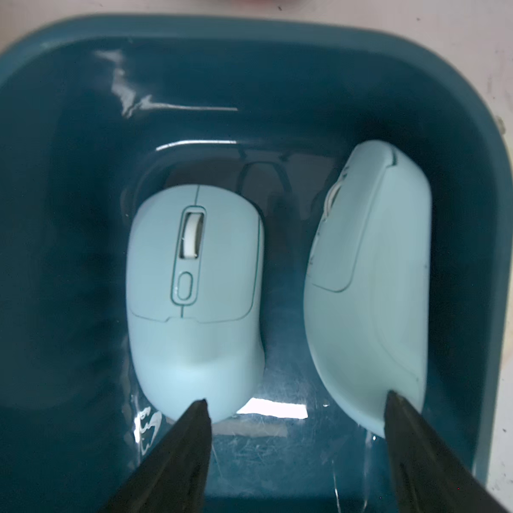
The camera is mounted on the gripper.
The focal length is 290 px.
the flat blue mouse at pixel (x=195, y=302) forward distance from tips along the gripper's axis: 2.9 cm
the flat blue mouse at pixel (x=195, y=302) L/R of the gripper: left
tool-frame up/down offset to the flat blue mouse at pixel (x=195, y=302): up by 2.3 cm
